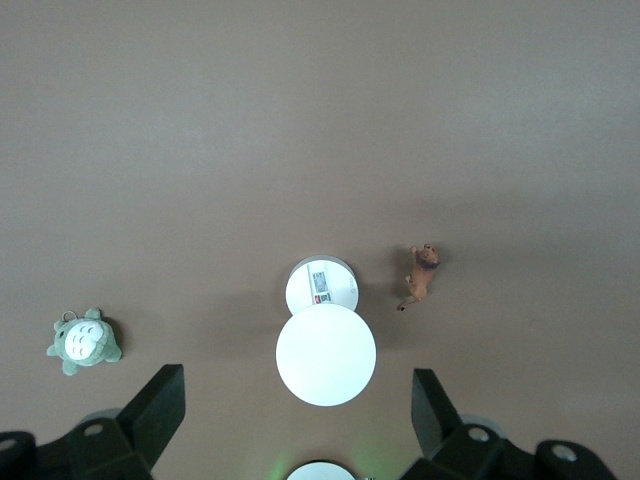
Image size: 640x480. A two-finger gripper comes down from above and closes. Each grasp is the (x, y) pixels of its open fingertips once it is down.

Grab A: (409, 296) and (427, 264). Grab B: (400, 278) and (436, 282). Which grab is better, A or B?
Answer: B

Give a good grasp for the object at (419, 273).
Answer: [[404, 267], [447, 253]]

